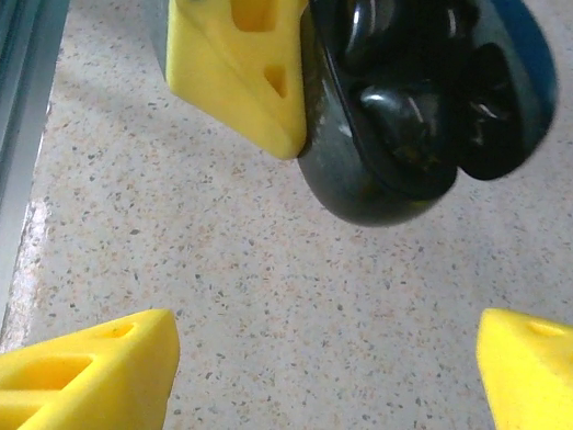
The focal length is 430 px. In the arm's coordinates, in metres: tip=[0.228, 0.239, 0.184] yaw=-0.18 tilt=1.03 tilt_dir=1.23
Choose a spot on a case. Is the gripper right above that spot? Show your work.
Case: at (368, 183)
Spot straight below the gripper: (248, 392)
Offset right in the image ≈ -0.001 m
Offset up in the image ≈ 0.017 m
Image right, in the arm's axes = (cos(yaw), sin(yaw)) = (cos(-0.18), sin(-0.18)) = (0.984, -0.179)
Image up, in the arm's axes = (-sin(yaw), cos(yaw)) = (0.179, 0.984)
Move = offset right * image right + offset up * image up = -0.001 * (0.984, -0.179) + 0.017 * (0.179, 0.984) = (0.002, 0.017) m
New position = tip + move = (0.228, 0.239) + (0.002, 0.017) = (0.230, 0.256) m
Distance to move = sqrt(0.002^2 + 0.017^2) = 0.017 m
Lined up (within 0.02 m)? 0.017 < 0.02, so yes
